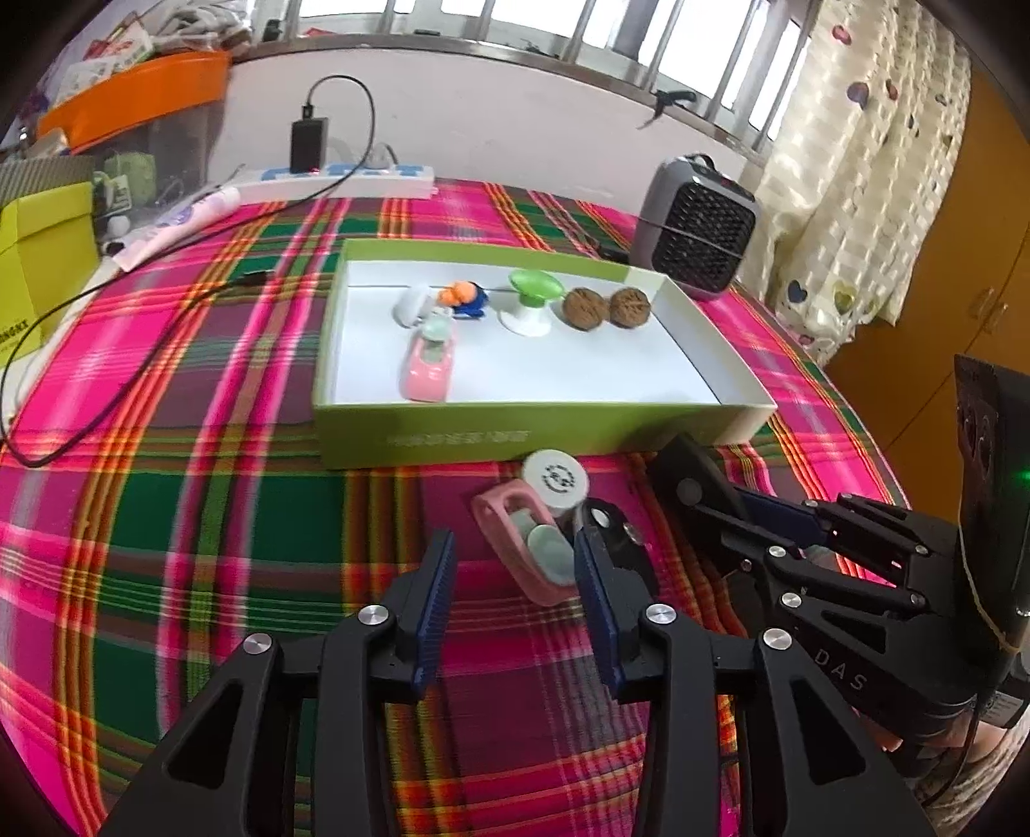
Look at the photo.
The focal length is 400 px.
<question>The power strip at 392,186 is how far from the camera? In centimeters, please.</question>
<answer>Around 35.3 cm</answer>
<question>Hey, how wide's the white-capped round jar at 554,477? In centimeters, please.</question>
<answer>Around 2.7 cm</answer>
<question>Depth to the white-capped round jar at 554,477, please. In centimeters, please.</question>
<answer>Around 15.1 cm</answer>
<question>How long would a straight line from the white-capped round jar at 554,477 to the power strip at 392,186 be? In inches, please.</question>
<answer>Around 15.0 in</answer>
